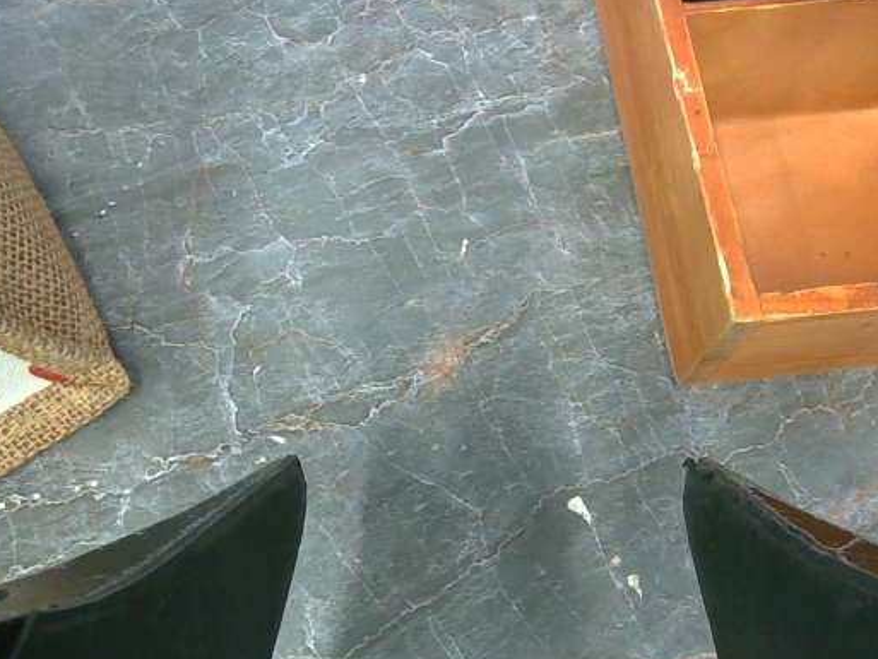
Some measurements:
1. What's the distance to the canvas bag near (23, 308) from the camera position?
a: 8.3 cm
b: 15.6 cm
b: 15.6 cm
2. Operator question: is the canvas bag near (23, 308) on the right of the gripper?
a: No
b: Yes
a: No
